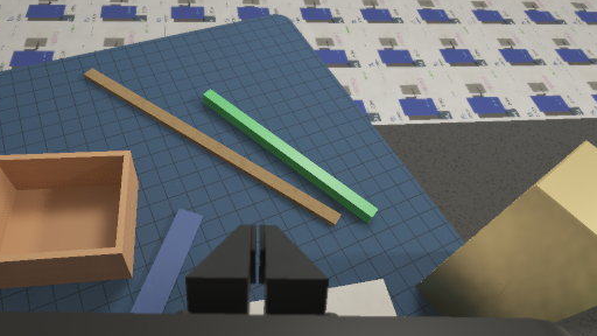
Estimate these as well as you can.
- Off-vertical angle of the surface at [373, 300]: 90°
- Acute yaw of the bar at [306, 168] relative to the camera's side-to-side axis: 37°
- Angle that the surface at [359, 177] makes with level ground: 0°
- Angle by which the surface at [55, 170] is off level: 90°
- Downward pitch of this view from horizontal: 54°
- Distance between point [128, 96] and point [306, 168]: 16.4 centimetres
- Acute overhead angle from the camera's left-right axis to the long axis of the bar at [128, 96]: 29°
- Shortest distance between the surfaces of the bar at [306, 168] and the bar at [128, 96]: 1.0 centimetres
